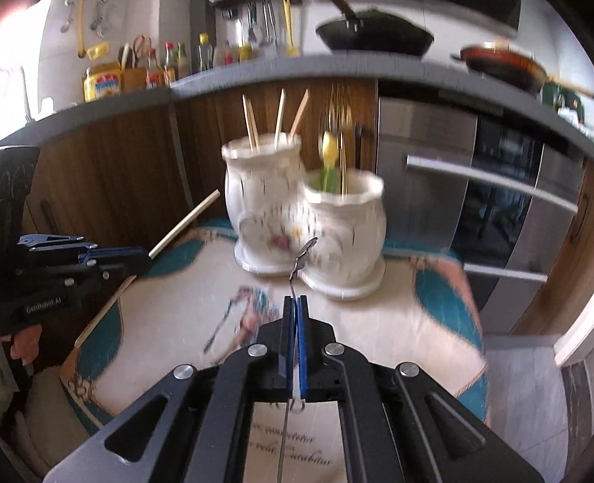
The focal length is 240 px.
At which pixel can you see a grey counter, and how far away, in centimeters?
(296, 68), 33.9 centimeters

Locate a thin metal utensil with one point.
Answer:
[301, 260]

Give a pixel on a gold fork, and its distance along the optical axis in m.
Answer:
(340, 122), 0.402 m

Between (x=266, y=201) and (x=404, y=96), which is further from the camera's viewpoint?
(x=404, y=96)

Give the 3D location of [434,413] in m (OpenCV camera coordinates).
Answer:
(0.043, 0.052, 0.049)

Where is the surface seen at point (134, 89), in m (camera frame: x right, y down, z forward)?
(-0.636, -0.608, 0.615)

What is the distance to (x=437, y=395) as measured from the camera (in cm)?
5.2

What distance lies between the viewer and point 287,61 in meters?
0.334

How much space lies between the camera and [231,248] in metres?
0.335

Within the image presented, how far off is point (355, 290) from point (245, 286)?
130 mm

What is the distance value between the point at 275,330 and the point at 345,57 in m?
0.421

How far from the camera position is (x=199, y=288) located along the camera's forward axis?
10.73 inches

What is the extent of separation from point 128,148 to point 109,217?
0.497ft

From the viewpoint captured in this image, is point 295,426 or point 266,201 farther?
point 266,201

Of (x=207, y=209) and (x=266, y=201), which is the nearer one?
(x=266, y=201)

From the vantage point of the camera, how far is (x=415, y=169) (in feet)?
1.329

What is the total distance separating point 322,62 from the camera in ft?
1.057

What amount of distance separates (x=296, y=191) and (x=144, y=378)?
0.784 ft

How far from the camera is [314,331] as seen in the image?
0.092 meters

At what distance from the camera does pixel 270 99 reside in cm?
41.0
